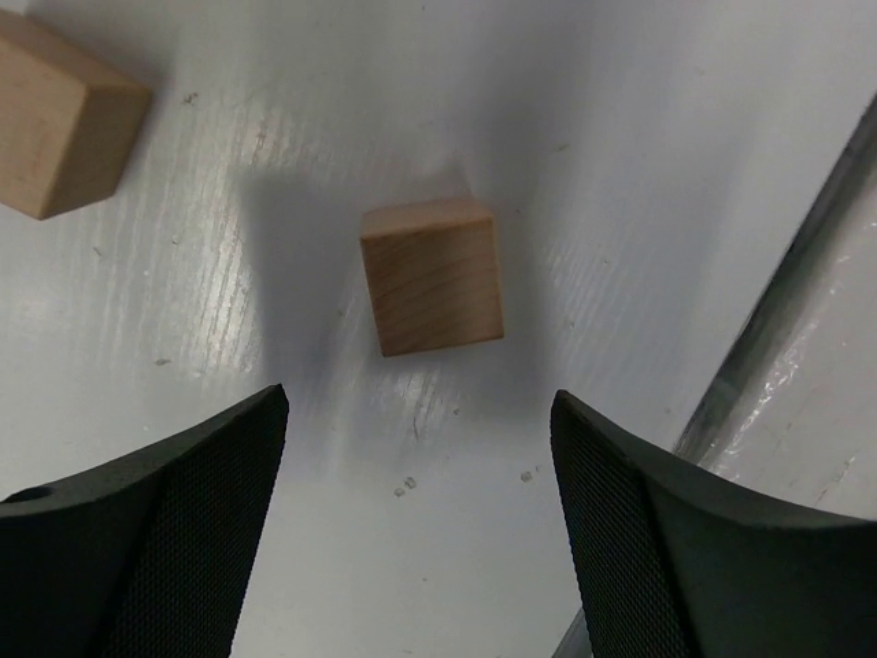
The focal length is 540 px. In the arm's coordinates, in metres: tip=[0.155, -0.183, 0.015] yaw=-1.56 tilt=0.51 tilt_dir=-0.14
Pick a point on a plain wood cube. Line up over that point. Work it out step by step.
Plain wood cube: pixel (430, 259)
Where the gripper would land: (413, 377)
Offset right in the image ≈ 0.002 m
Offset up in the image ≈ 0.043 m
Image right, in the arm's axes = (cos(yaw), sin(yaw)) = (cos(-1.56), sin(-1.56)) = (0.011, -1.000)
Image up, in the arm's axes = (-sin(yaw), cos(yaw)) = (1.000, 0.011)
Move = offset right · image right + offset up · image up = 0.002 · (0.011, -1.000) + 0.043 · (1.000, 0.011) = (0.043, -0.002) m
New position = tip + move = (0.155, -0.183) + (0.043, -0.002) = (0.198, -0.185) m
Length of the move = √(0.043² + (-0.002)²) = 0.043 m
Lined up before the move (within 0.02 m)? 0.043 ≥ 0.02, so no
